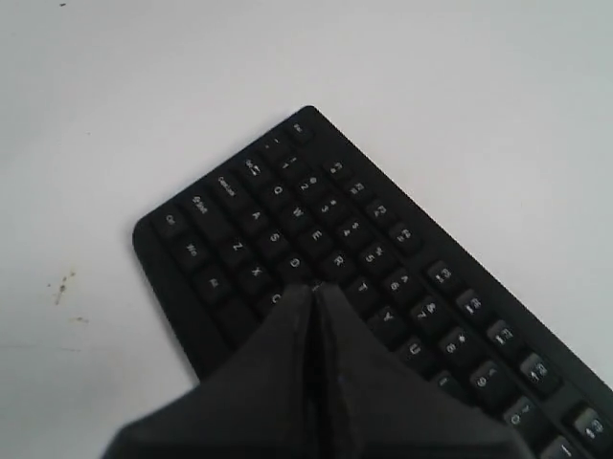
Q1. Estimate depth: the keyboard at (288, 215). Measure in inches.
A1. 10 inches

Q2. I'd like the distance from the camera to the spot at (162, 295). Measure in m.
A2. 0.26 meters

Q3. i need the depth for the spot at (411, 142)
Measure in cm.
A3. 30 centimeters

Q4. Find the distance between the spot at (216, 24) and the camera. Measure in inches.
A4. 15 inches

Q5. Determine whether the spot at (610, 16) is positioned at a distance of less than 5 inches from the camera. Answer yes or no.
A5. no

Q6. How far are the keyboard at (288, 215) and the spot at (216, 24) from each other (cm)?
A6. 20 centimeters

